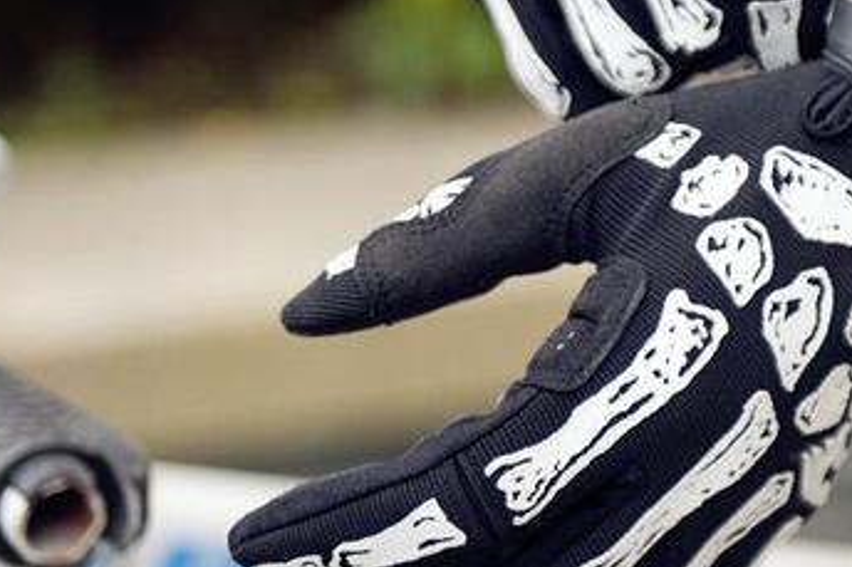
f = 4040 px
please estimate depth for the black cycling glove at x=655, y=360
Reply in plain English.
92.6 centimeters.
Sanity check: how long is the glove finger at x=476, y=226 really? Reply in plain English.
I make the glove finger at x=476, y=226 about 10.1 centimeters.
